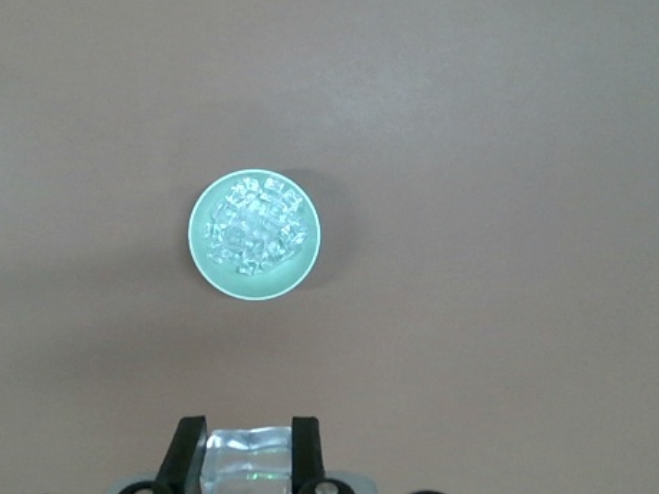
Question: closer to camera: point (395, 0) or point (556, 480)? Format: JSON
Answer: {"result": "point (395, 0)"}

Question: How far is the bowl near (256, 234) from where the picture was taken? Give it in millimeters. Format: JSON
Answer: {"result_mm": 586}

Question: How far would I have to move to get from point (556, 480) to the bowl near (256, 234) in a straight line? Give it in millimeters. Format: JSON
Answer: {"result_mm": 461}

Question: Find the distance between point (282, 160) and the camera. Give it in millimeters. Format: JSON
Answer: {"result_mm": 599}

